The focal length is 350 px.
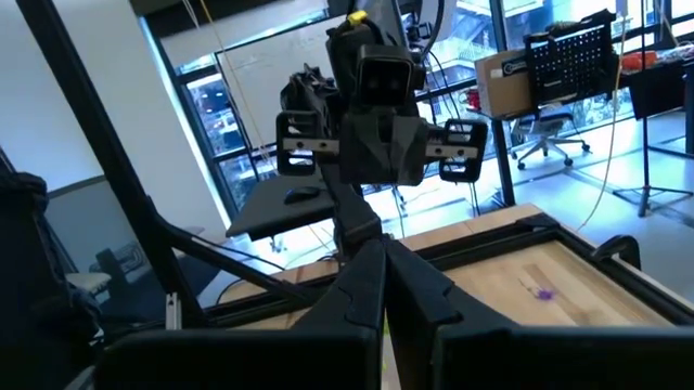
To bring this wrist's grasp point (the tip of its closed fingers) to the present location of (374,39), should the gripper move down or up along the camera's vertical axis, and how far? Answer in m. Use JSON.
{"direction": "up", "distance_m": 0.182}

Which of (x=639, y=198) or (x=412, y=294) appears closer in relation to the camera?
(x=412, y=294)

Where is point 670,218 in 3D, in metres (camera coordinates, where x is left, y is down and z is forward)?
(-1.807, 0.137, 1.989)

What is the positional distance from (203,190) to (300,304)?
3.08 metres

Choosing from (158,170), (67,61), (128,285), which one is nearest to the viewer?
(67,61)

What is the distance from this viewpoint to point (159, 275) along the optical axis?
65.2cm

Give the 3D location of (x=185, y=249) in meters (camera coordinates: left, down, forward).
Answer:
(0.311, 0.103, 0.649)

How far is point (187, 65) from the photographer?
3292 millimetres

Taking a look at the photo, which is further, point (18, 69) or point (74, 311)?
point (18, 69)

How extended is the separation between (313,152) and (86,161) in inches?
121.27

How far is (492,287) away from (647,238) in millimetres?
1873

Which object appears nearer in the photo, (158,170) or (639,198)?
(639,198)

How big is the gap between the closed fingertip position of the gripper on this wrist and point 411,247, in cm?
68.5

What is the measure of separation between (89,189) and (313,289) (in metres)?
1.64

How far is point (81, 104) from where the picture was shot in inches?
22.01

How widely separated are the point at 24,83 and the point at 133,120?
86.4 centimetres

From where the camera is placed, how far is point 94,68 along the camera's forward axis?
294.0cm

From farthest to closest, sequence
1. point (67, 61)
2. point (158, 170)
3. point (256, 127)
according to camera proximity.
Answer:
point (158, 170), point (256, 127), point (67, 61)

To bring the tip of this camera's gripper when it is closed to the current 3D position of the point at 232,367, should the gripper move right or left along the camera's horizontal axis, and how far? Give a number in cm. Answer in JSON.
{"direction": "left", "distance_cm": 2.3}

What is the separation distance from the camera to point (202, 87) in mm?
3357

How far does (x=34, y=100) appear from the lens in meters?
2.32

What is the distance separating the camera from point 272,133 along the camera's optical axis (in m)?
3.02

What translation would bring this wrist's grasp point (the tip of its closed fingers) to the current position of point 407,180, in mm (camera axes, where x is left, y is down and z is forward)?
(-35, -30, 193)

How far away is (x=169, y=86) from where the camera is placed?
3.29 meters

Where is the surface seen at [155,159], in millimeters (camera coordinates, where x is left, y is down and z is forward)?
(1831, -319, 3231)

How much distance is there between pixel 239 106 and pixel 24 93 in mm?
1369

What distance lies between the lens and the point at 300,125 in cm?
31.4
